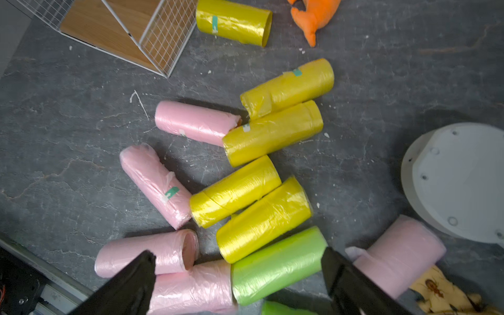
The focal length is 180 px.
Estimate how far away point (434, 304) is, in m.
0.218
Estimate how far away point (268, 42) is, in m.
0.326
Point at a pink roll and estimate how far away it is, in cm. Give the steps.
Location: (198, 122)
Edge pixels: (155, 112), (229, 130)
Size in the image = √((229 − 155)² + (130 − 112)²) = 76 px
True size ≈ 12.4 cm
Depth = focal length × true size / size in the image = 180 × 12.4 / 76 = 29.4 cm
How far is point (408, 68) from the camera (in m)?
0.288
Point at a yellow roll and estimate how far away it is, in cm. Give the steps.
Location: (244, 187)
Edge pixels: (192, 216), (275, 169)
Size in the image = √((275 − 192)² + (216 − 169)²) = 95 px
True size ≈ 13.1 cm
Depth = focal length × true size / size in the image = 180 × 13.1 / 95 = 24.8 cm
